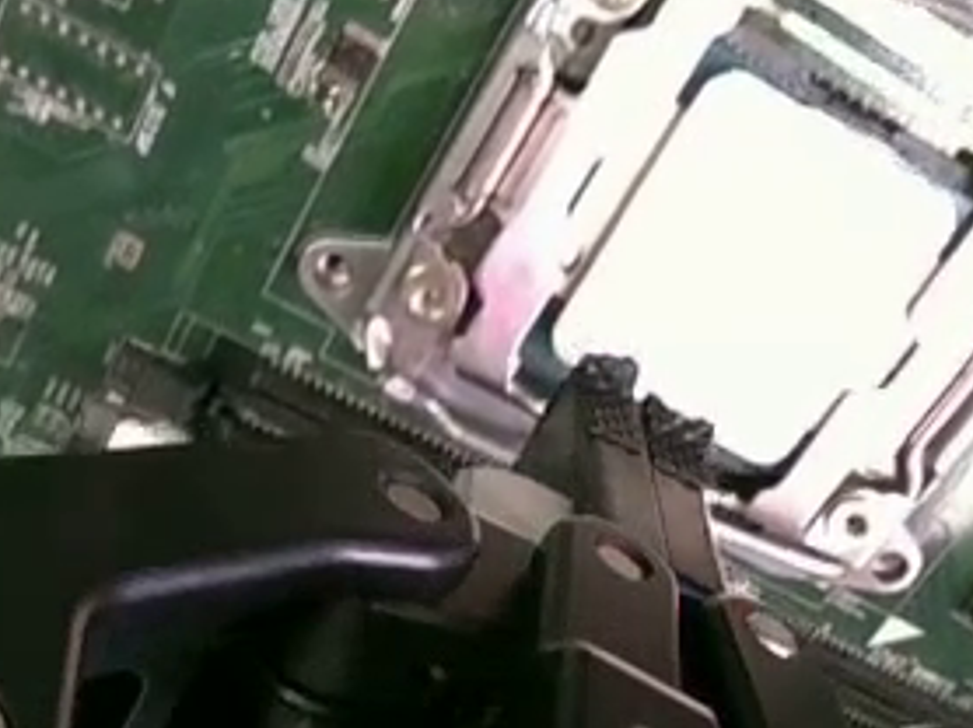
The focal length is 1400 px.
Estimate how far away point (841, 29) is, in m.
0.168
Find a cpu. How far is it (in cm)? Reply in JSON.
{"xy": [803, 257], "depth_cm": 17.8}
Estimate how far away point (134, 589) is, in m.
0.088
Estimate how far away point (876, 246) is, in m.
0.178
